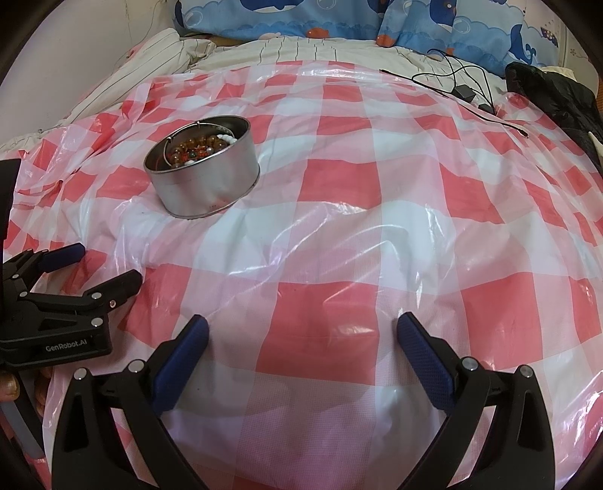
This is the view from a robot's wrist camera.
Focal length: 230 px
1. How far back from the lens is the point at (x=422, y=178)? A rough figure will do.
about 15 cm
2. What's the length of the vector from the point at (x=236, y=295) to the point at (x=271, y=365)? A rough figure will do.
about 5 cm
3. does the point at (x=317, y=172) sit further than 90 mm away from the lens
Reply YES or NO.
YES
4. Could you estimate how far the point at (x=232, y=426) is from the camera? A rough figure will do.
about 7 cm
